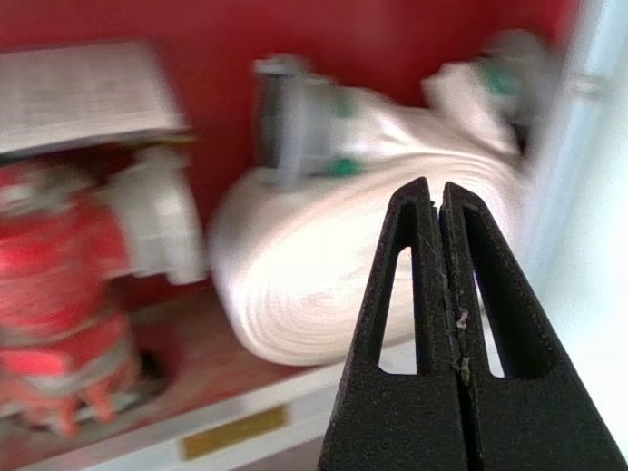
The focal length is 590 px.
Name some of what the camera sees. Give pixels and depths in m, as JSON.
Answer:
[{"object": "rolled white hose", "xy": [311, 261], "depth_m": 0.490}]

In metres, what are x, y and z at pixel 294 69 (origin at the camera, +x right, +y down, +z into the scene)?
(-0.013, -0.123, 0.435)

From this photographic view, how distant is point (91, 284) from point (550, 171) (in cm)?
35.6

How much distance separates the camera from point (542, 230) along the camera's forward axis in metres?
0.493

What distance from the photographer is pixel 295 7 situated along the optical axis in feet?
1.559

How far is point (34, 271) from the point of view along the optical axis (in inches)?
15.79

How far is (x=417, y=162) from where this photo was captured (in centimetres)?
47.3

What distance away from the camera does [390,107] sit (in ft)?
1.559

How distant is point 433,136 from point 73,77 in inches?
10.47

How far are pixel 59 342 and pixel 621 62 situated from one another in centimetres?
45.0

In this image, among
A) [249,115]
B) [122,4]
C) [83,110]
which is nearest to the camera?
[83,110]

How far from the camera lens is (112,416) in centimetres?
49.9

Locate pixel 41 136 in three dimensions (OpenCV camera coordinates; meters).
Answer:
(-0.146, -0.054, 0.338)

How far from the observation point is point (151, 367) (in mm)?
548

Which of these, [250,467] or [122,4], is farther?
[250,467]

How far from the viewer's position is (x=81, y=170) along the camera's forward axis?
43.3cm

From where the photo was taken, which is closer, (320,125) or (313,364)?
(320,125)

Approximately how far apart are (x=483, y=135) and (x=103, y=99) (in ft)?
0.999
